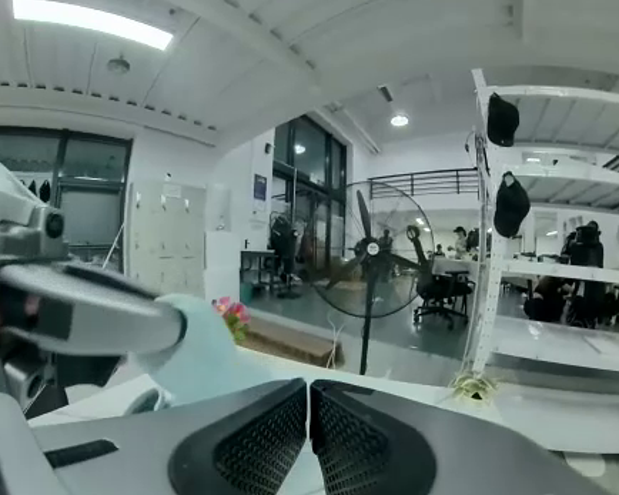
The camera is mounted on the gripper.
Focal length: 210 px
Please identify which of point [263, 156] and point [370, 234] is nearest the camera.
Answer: Point [370, 234]
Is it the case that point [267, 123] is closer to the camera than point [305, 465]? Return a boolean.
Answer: False
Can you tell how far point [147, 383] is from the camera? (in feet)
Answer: Roughly 1 foot
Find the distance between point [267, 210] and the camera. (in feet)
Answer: Roughly 13 feet
